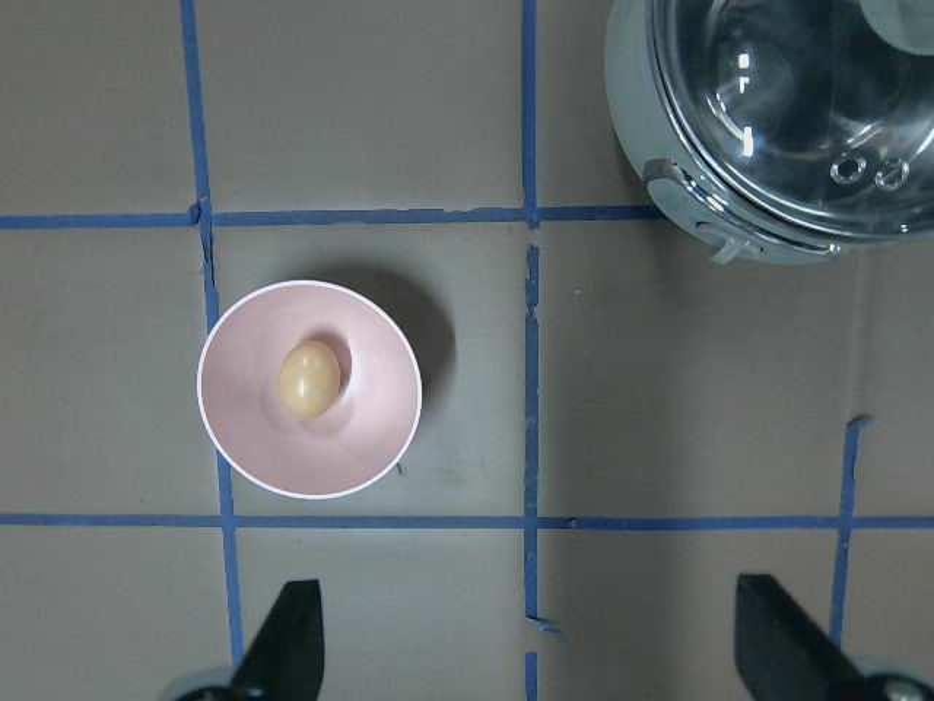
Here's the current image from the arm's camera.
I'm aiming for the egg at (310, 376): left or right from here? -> left
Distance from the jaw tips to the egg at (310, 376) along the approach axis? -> about 31.4 centimetres
